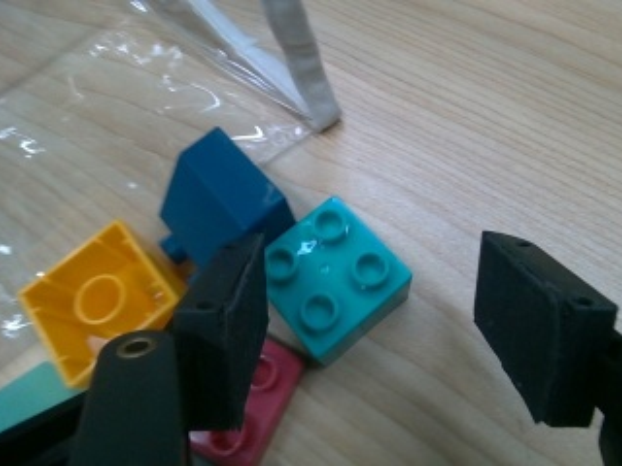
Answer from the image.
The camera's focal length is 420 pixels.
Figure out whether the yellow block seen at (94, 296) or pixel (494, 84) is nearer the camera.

yellow block seen at (94, 296)

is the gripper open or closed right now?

The gripper is open.

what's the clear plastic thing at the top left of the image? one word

Bag

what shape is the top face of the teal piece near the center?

Square with four round studs

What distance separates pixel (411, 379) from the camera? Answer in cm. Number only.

11.1

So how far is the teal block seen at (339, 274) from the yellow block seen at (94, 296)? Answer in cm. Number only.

6.4

